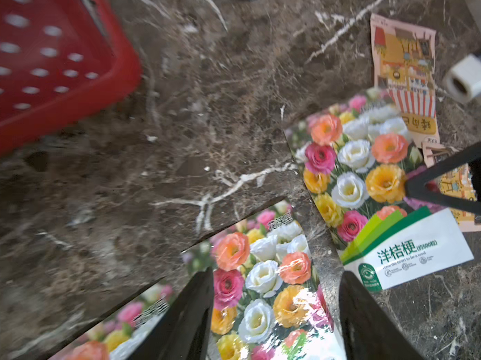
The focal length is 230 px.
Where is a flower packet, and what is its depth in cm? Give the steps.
Pixel: (353, 147)
Endpoints: (309, 192), (413, 142)
Apparent size = sqrt((413 - 309)^2 + (192 - 142)^2) = 115 px
Physical size: about 11.4 cm
Depth = focal length * physical size / apparent size = 230 * 11.4 / 115 = 22.8 cm
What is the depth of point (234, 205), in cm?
23.0
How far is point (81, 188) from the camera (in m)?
0.195
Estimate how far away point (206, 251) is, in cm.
21.2
